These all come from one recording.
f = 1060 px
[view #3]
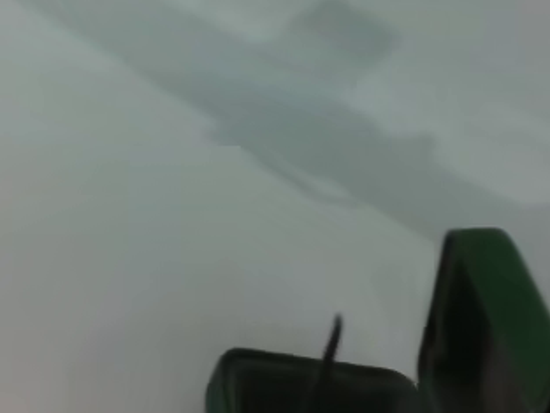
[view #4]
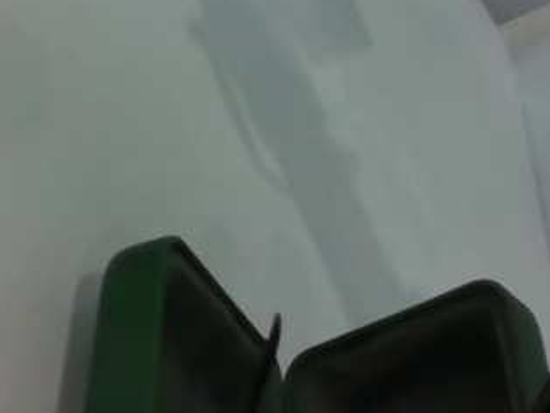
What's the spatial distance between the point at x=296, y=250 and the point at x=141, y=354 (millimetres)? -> 121 mm
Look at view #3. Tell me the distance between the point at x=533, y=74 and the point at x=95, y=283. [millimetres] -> 295 mm
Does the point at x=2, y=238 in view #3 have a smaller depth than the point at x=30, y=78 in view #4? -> no
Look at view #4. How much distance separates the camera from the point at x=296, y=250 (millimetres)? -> 338 mm
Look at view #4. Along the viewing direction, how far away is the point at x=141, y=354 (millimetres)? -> 222 mm
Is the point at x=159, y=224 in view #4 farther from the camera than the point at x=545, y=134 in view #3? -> no
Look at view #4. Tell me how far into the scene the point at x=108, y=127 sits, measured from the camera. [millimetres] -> 270 mm
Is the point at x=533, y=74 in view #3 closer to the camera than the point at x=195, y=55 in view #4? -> no
